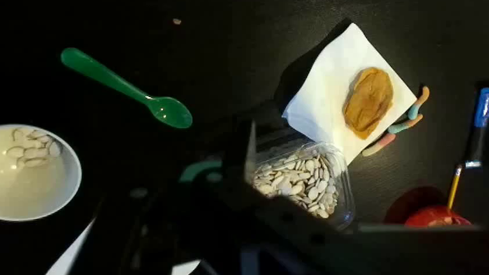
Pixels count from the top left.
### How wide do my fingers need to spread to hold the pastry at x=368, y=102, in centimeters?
Maybe 6cm.

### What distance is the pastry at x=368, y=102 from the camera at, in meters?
Roughly 0.57m.

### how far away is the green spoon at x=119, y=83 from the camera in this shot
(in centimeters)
About 49cm.

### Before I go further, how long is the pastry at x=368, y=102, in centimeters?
around 9cm

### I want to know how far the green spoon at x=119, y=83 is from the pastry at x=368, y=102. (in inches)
They're about 12in apart.

